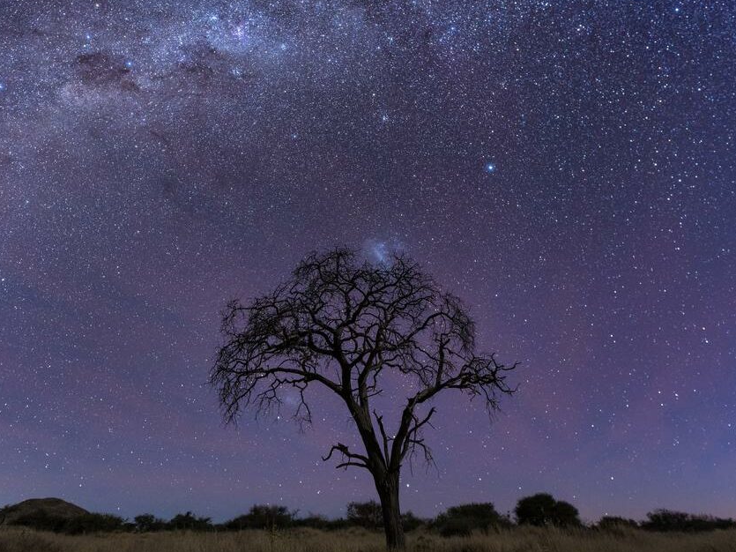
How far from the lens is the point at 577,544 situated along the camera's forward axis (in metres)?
13.6

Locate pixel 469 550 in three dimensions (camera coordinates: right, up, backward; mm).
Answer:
(2606, -7098, -13641)

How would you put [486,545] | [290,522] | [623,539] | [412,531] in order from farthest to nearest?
1. [290,522]
2. [412,531]
3. [623,539]
4. [486,545]

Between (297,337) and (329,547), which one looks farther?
(297,337)

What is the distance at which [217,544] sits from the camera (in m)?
11.9

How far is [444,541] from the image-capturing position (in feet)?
57.4

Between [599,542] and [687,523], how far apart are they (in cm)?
2078

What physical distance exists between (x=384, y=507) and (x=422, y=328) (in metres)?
4.91

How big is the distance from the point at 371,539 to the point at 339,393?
9561 mm

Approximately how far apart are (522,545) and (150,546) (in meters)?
9.69

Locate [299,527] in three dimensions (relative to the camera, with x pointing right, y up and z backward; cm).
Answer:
(-423, -1559, -3270)

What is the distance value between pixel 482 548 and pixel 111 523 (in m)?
29.5

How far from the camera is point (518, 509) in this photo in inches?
1383

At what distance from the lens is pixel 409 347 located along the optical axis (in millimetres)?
15042

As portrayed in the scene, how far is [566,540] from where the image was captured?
14.6 meters

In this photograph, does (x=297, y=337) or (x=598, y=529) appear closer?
(x=297, y=337)

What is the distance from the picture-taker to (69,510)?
136 ft

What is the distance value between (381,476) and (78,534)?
75.2 ft

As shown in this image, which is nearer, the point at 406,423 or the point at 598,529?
the point at 406,423

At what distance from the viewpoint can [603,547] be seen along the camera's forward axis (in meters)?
13.4

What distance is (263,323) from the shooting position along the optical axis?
1469 cm

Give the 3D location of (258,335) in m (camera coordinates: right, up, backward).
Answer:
(-3.01, -1.68, -14.67)

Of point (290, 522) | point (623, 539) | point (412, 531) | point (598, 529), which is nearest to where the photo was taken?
point (623, 539)
